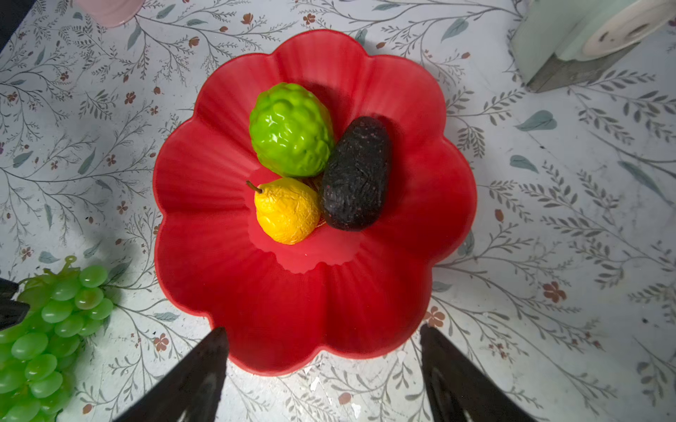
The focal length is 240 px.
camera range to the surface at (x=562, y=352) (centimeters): 17.2
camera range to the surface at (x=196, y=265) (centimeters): 20.2
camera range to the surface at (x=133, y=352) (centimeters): 23.1
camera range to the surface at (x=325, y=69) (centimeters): 22.0
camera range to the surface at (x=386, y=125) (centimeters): 21.4
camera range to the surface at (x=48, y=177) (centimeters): 29.8
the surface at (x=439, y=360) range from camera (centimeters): 8.5
